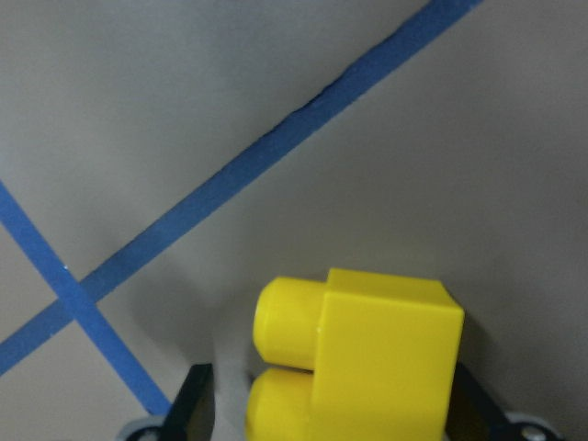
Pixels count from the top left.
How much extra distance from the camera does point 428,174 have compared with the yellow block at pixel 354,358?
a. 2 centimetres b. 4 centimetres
a
